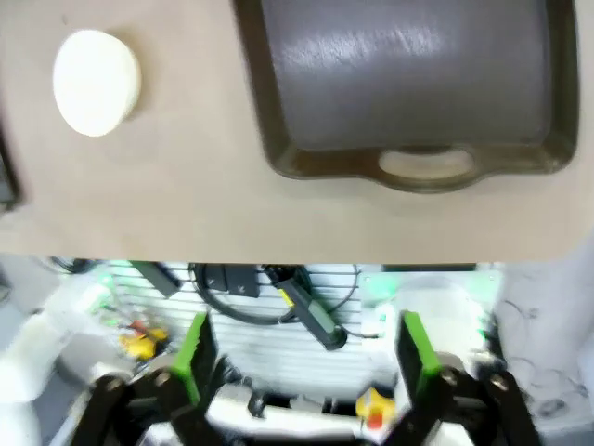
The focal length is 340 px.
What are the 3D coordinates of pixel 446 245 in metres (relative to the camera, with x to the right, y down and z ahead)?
(0.159, 0.016, 0.336)

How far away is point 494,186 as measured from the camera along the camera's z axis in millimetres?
289

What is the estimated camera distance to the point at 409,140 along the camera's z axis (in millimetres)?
286

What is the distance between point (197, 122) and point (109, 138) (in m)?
0.132

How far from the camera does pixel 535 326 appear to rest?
1420 millimetres

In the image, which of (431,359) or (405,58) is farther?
(405,58)

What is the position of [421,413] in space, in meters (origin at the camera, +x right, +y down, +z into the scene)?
(0.033, 0.049, 0.077)

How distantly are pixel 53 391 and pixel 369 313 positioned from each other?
4.580 m

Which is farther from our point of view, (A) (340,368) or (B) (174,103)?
(A) (340,368)

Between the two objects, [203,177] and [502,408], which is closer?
[502,408]

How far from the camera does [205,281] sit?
63.7 cm

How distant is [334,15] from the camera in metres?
0.242

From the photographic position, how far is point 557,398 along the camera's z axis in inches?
66.33

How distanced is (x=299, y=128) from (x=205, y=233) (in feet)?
0.591

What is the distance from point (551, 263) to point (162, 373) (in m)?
1.654

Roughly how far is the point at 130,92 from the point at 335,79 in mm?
199

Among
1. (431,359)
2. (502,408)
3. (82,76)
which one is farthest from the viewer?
(82,76)

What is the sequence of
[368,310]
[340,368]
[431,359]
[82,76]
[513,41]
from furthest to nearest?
[340,368]
[368,310]
[82,76]
[513,41]
[431,359]

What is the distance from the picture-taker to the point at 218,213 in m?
0.381

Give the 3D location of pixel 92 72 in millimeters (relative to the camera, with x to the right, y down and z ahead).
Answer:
(-204, -156, 265)

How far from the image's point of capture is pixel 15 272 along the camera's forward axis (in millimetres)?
2261

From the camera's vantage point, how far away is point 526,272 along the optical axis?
128.6 centimetres

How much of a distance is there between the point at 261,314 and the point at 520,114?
22.73 inches
